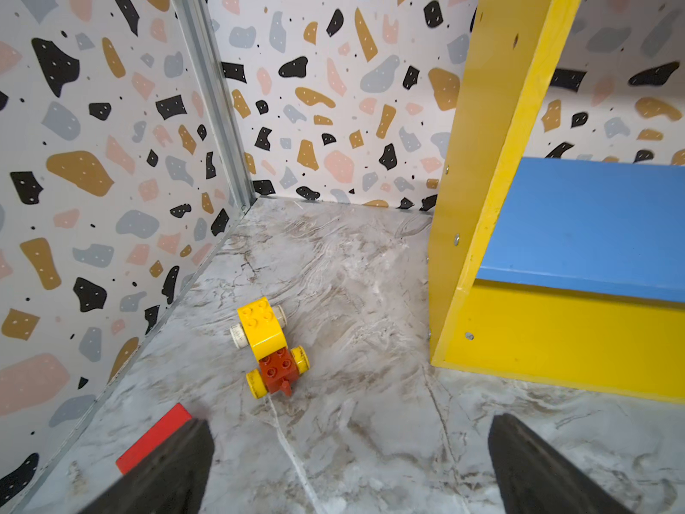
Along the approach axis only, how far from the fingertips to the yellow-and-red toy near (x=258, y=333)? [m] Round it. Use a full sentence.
Depth-wise, along the approach, the yellow-and-red toy near (x=258, y=333) lies in front of the fingers by 0.16 m.
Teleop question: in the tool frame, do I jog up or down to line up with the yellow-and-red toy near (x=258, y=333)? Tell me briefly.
Move the gripper down.
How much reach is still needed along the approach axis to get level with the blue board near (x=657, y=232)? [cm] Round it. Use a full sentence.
Counting only the direction the gripper points, the blue board near (x=657, y=232) is ahead of the jaw tips by 17 cm.
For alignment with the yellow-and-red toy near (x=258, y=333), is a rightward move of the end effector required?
nope
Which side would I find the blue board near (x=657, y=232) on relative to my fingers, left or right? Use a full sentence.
With the gripper as reference, the blue board near (x=657, y=232) sits to the right.
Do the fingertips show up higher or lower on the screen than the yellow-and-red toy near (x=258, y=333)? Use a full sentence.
The fingertips are lower in the 2D image.
